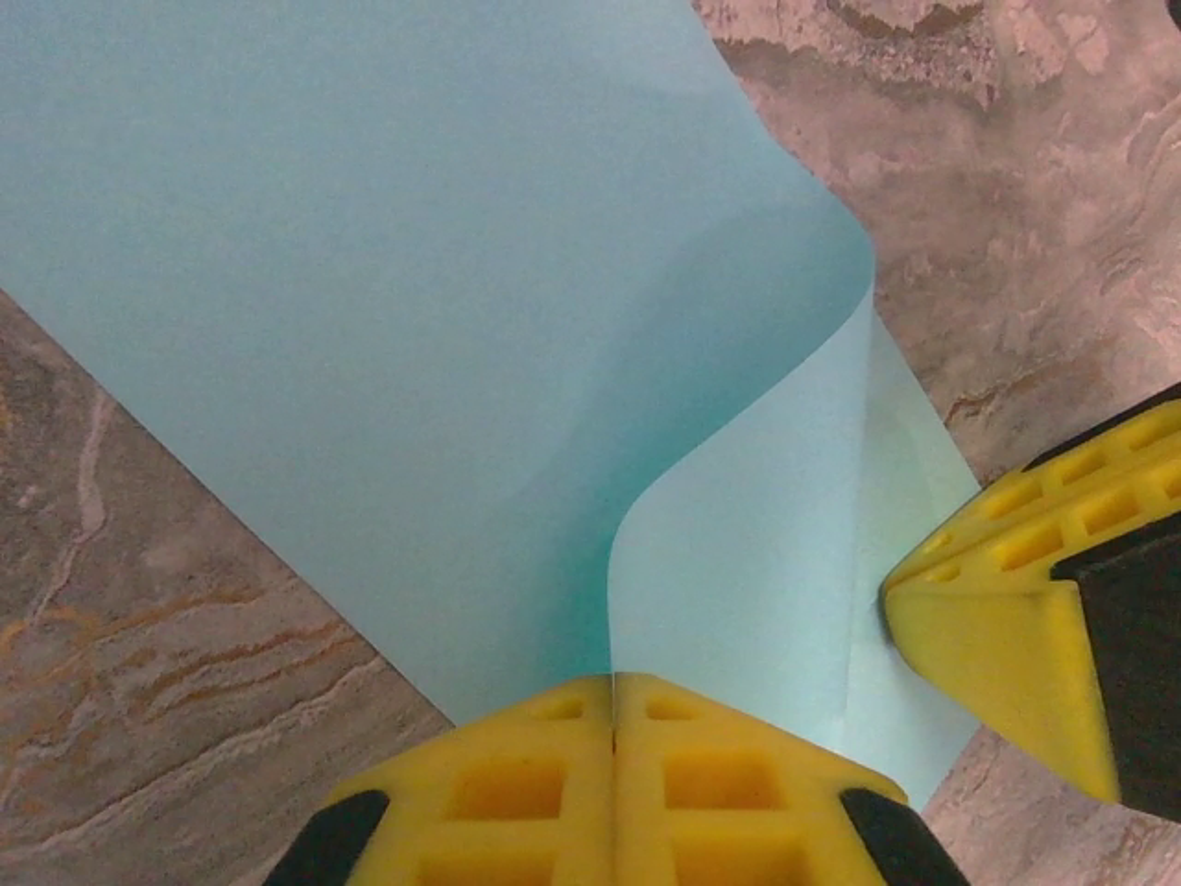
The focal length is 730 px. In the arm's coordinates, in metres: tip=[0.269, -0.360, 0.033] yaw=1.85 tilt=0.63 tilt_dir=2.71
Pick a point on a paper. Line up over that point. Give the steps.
Paper: at (464, 331)
Where the gripper would land: (565, 682)
Error right in the image ≈ -0.016 m
Error up in the image ≈ 0.050 m
Image right, in the arm's axes = (cos(yaw), sin(yaw)) = (cos(1.85), sin(1.85)) = (-0.276, 0.961)
Image up, in the arm's axes = (-sin(yaw), cos(yaw)) = (-0.961, -0.276)
Move = error right × image right + error up × image up = -0.016 × (-0.276, 0.961) + 0.050 × (-0.961, -0.276) = (-0.044, -0.029) m
Goal = tip + move = (0.269, -0.360) + (-0.044, -0.029) = (0.225, -0.389) m
Distance to move = √((-0.044)² + (-0.029)²) = 0.053 m
Lined up already (within 0.02 m)? 0.053 ≥ 0.02, so no
